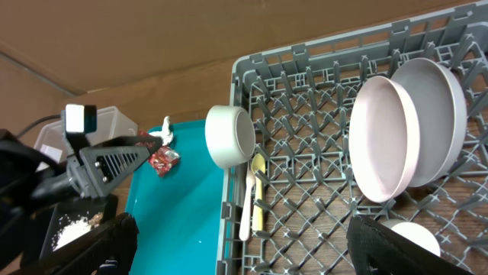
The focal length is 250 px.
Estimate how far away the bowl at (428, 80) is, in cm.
32.8
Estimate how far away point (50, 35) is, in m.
0.719
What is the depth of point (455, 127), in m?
0.272
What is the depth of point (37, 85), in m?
0.947
